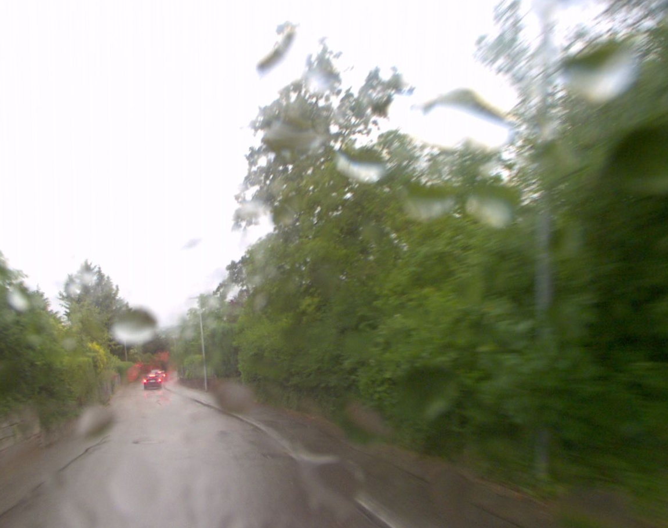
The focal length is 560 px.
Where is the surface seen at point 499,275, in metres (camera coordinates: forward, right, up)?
(6.57, 1.62, -0.18)

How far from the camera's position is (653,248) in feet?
16.4

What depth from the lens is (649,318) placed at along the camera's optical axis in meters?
5.07

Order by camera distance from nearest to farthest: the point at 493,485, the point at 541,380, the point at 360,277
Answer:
1. the point at 541,380
2. the point at 493,485
3. the point at 360,277

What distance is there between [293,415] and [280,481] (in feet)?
27.8

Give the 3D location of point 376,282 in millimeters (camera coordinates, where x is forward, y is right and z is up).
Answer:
(10668, 637, -383)

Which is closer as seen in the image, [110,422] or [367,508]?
[367,508]

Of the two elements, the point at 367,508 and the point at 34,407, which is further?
the point at 34,407

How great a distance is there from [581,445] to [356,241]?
8934mm

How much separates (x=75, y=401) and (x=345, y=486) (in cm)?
1094

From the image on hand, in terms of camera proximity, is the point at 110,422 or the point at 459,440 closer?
the point at 459,440

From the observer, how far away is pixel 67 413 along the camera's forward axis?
13.2 metres

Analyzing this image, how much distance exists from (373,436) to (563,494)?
5078 mm

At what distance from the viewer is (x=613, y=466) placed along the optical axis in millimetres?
5412

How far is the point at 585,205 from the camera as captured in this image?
15.8 ft

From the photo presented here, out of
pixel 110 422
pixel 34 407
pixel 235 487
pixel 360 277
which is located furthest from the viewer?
pixel 110 422

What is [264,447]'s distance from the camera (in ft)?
34.6

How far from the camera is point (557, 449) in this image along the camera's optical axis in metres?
5.66

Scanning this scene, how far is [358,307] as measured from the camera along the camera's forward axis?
11.3 metres

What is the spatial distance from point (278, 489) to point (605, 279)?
402 cm

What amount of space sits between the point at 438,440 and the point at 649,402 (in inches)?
105

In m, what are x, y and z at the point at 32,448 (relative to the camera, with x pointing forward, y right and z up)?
(9.43, -5.75, -3.40)

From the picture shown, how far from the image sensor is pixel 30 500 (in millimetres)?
5732
